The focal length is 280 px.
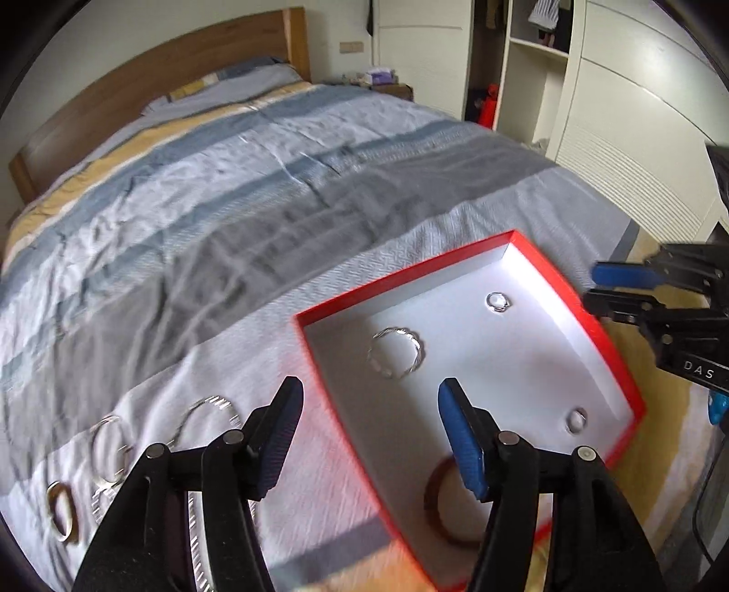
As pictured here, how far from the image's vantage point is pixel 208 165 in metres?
0.445

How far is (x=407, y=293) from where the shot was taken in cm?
22.1

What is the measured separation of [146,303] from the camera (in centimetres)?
24.3

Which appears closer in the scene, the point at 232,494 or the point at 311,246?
the point at 232,494

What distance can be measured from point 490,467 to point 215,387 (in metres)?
0.202

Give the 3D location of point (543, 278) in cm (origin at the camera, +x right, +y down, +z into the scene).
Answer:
(15.3, -2.8, 21.3)

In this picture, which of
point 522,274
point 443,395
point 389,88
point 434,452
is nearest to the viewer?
point 443,395

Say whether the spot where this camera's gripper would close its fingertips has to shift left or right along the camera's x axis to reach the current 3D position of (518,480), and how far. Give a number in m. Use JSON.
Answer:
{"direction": "right", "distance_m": 0.038}

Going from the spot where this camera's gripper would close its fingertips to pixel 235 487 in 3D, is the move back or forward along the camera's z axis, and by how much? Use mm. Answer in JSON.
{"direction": "back", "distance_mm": 78}

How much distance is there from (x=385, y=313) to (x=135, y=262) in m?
0.356

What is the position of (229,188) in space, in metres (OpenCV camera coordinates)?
(-0.221, -0.191, 0.372)

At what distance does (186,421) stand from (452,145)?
1.819 ft

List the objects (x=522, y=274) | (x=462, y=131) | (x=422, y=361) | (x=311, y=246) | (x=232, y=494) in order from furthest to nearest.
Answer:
(x=462, y=131) → (x=311, y=246) → (x=522, y=274) → (x=422, y=361) → (x=232, y=494)

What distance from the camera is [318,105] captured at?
0.661 metres

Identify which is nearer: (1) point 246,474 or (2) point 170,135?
(1) point 246,474

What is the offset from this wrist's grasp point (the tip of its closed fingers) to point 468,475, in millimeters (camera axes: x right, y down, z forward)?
(31, 17, -58)

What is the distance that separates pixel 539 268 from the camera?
21.2 centimetres

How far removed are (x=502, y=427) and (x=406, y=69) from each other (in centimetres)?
184.1

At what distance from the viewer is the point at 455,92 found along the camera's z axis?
1.070m

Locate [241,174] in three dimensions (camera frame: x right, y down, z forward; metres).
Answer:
(-0.216, -0.228, 0.397)

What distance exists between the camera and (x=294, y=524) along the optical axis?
13.7cm

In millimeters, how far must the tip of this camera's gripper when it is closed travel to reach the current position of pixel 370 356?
72

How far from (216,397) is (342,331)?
11.4 centimetres

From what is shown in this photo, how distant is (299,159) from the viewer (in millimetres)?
412

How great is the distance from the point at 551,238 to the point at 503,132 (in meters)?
1.300

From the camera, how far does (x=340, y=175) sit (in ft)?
1.201

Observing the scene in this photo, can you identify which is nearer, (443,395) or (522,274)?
(443,395)
